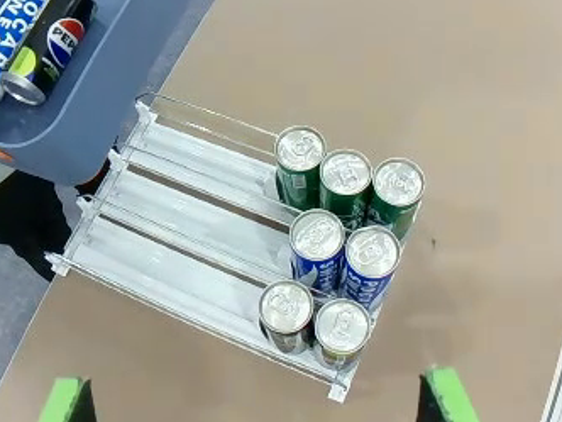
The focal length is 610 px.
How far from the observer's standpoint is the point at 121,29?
49.9 cm

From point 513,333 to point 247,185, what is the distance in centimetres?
36.4

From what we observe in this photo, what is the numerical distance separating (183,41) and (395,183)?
158.4cm

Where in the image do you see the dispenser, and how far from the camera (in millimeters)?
(190,243), 718 millimeters

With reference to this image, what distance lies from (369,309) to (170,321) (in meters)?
0.227

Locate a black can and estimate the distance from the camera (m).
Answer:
(49,41), 0.541 m

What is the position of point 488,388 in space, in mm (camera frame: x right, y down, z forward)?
(233, 200, 640)

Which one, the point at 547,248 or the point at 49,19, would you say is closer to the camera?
the point at 49,19

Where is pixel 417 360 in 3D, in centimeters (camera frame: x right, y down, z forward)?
(15.3, 16.7, 65.8)

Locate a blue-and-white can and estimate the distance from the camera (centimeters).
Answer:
(5, 36), 53.6 centimeters

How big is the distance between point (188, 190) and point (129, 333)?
0.189 metres

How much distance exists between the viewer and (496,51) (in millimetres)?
819

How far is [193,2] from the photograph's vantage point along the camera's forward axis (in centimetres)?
208.1

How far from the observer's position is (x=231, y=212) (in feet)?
2.402

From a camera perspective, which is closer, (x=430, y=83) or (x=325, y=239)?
(x=325, y=239)

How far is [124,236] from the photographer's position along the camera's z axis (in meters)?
0.724

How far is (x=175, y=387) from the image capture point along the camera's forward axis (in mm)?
657

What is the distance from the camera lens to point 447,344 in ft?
2.176

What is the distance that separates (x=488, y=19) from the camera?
2.765 feet

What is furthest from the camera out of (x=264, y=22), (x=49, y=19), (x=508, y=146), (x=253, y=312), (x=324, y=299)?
(x=264, y=22)
